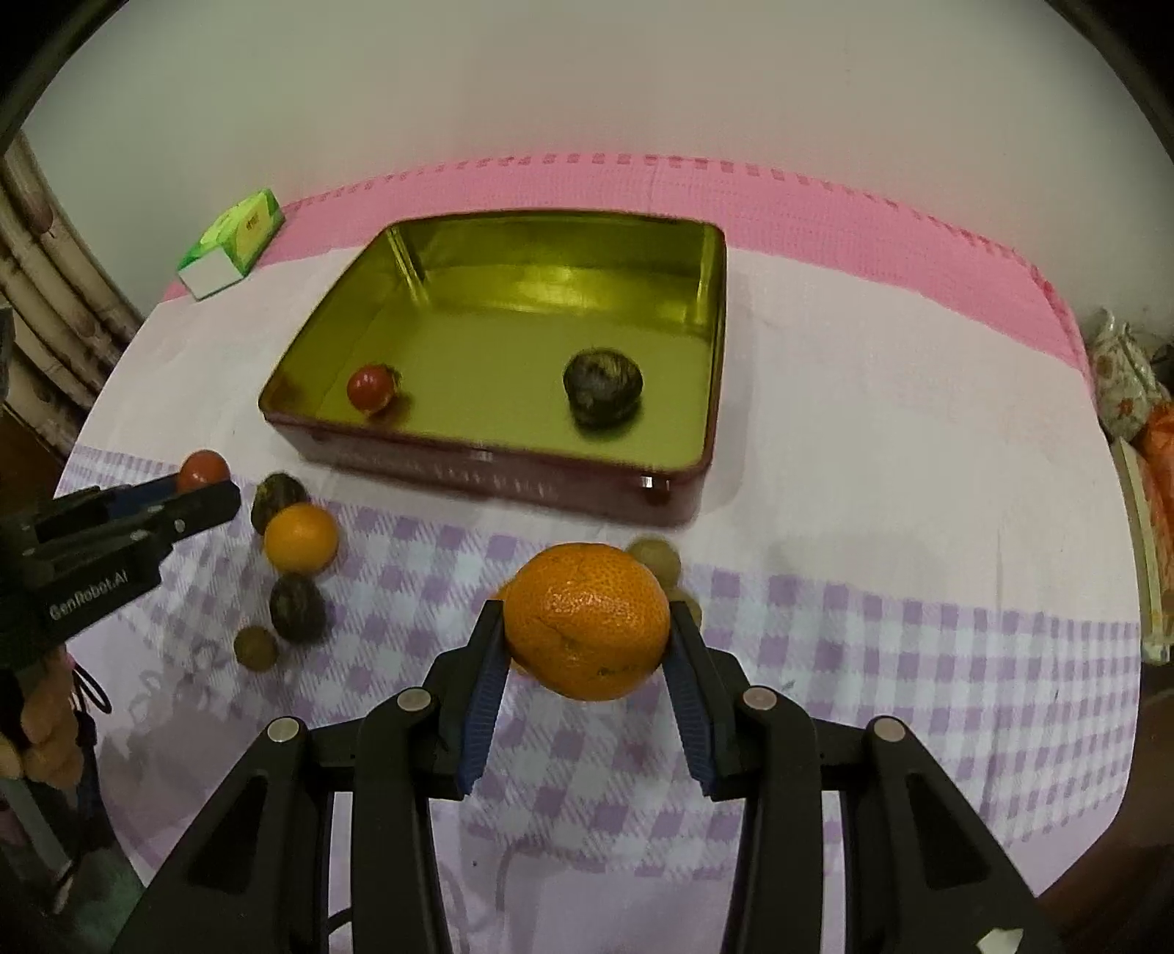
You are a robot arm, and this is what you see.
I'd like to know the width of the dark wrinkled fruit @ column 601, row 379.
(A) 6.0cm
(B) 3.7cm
B
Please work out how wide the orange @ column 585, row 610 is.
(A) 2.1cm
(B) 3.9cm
B
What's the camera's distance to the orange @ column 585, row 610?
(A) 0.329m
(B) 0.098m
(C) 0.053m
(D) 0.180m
B
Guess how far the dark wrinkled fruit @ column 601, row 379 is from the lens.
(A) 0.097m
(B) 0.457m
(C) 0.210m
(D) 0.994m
C
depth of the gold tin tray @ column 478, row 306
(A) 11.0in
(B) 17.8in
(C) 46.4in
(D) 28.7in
A
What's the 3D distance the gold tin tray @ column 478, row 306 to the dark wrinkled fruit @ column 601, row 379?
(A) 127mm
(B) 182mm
A
